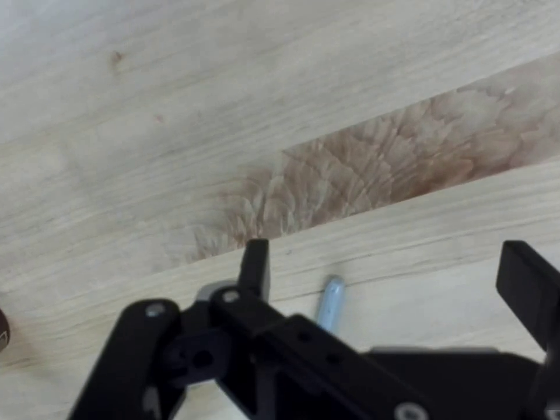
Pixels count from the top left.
the marker at 331,304 or the surface at 473,34 nearer camera:
The surface at 473,34
distance between the surface at 522,279 and the marker at 331,304:
0.105 meters
lens-to-surface at 538,192 distance:
0.186 meters
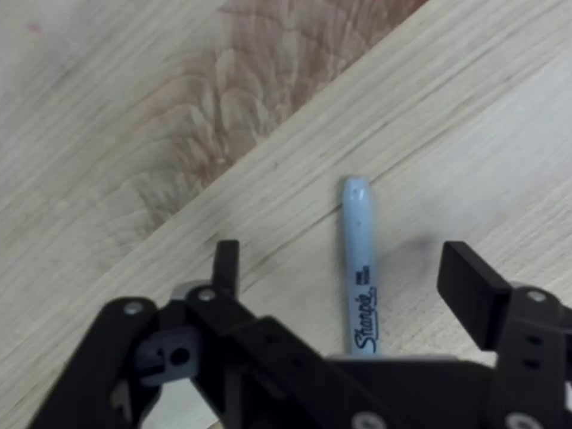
the surface at 547,314 or the marker at 360,251 nearer camera:
The surface at 547,314
distance between the marker at 360,251 and the surface at 345,383:
0.090 meters
lens-to-surface at 32,267 distance:
0.166 meters
